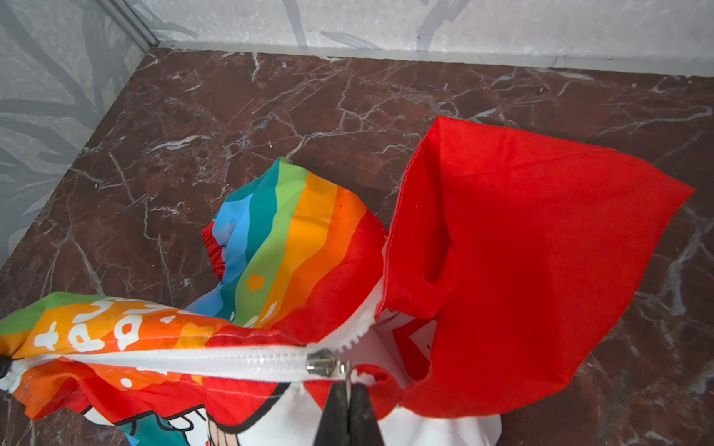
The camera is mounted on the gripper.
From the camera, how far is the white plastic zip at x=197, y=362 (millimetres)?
145

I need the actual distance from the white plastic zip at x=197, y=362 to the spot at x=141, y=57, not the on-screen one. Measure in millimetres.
738

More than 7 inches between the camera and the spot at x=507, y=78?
Yes

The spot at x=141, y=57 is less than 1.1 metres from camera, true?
Yes

